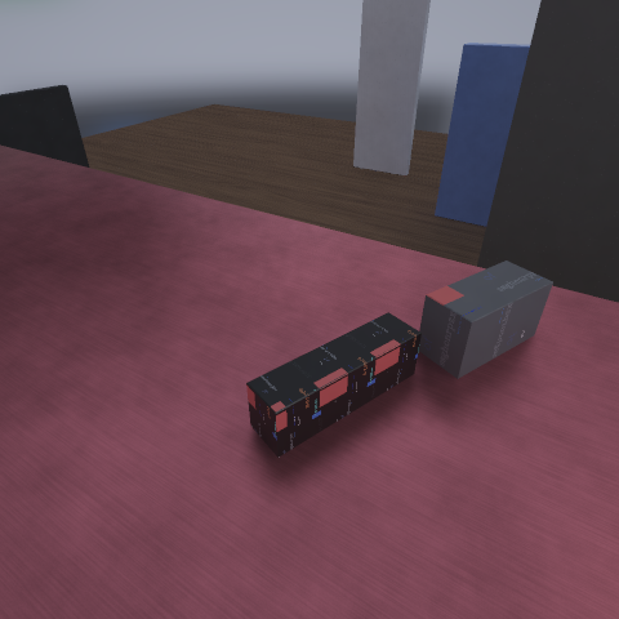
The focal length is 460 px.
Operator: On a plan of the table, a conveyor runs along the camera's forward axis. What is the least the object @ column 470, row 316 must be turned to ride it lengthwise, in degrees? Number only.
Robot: 55
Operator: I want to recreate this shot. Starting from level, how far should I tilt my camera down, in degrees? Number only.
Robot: 35
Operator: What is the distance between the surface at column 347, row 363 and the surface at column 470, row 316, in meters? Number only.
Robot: 0.114
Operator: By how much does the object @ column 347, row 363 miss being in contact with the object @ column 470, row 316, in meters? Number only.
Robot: 0.028
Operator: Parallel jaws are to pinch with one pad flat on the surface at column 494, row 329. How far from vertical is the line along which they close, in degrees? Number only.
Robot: 90
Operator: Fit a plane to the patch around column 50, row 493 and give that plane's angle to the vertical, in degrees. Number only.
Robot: 90
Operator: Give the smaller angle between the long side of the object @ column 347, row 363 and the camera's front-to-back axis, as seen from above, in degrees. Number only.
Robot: 52
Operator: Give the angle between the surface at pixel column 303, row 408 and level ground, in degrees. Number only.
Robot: 90
